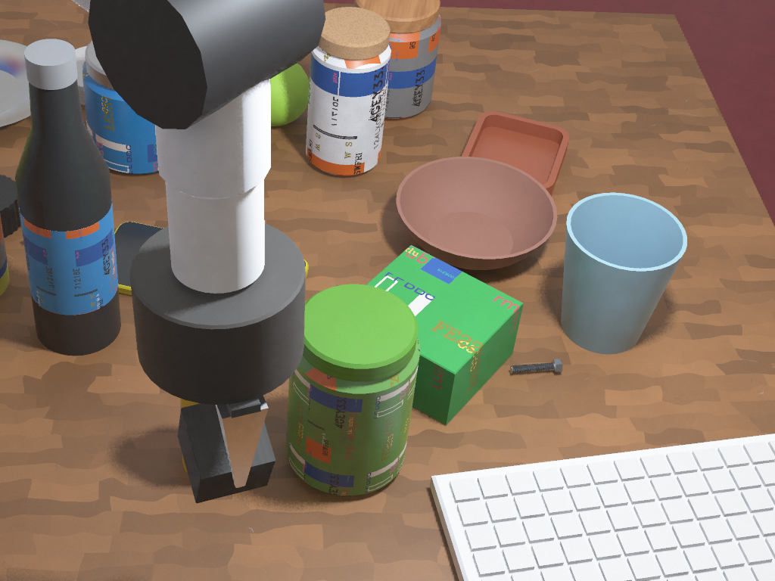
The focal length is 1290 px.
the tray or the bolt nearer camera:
The bolt
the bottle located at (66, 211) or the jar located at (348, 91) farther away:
The jar
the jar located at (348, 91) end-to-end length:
13.9 centimetres
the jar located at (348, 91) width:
6.3 centimetres
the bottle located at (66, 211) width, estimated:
5.9 centimetres
